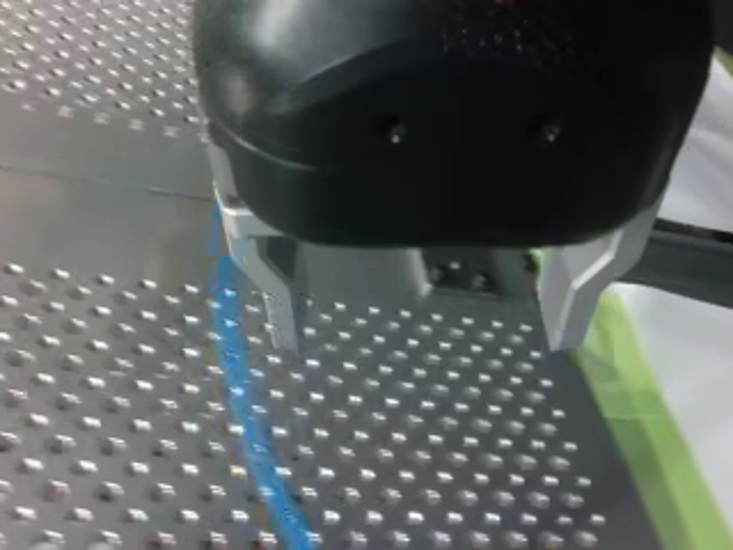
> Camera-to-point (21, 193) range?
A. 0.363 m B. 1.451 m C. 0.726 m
A
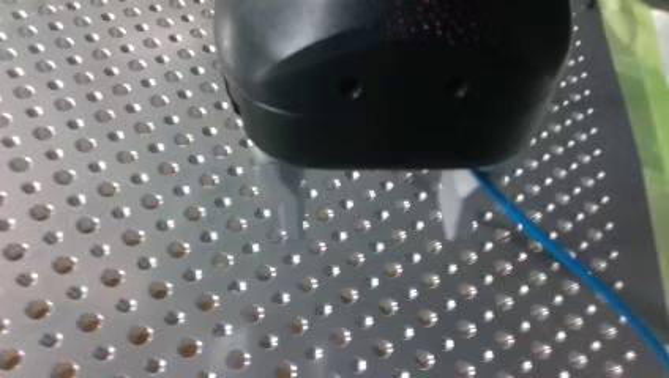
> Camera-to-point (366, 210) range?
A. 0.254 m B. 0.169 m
A
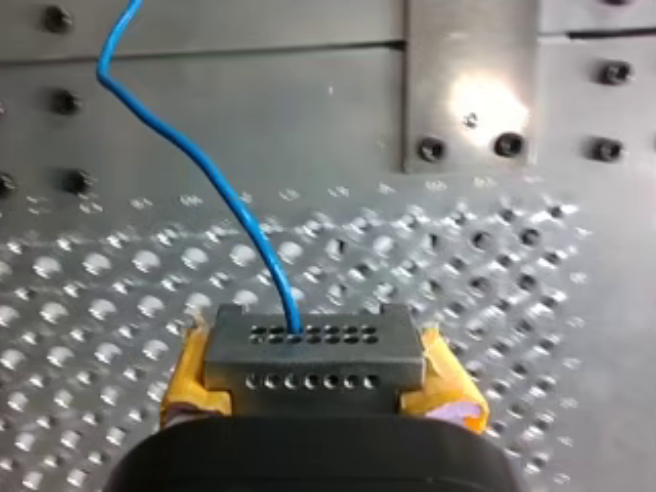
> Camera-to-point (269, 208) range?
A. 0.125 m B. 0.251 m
B
